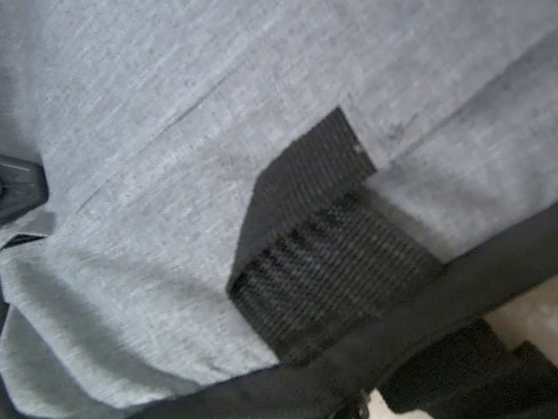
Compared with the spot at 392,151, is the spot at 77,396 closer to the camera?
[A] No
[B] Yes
A
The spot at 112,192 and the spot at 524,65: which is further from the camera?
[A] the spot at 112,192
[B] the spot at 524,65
A
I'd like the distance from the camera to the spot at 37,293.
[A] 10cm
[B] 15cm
B
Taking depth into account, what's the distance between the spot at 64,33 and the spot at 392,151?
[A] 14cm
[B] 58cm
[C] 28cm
A
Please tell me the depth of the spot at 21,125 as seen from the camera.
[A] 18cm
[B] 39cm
A
